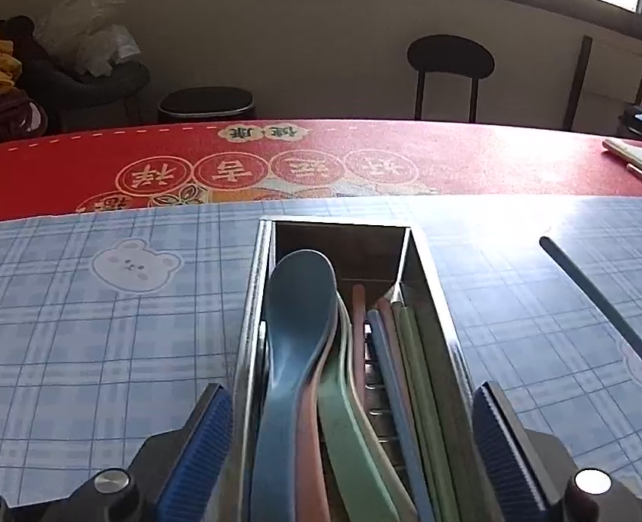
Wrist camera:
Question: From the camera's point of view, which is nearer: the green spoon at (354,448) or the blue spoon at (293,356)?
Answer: The green spoon is nearer the lens.

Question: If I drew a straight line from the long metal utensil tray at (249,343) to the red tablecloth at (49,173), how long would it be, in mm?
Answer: Somewhere around 350 millimeters.

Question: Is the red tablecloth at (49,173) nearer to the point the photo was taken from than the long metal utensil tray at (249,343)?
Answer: no

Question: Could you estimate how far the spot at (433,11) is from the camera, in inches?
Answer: Depth: 45.5 inches.

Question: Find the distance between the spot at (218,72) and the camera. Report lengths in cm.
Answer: I'd say 113.9 centimeters.

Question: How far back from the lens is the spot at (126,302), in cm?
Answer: Its depth is about 26.8 centimeters.

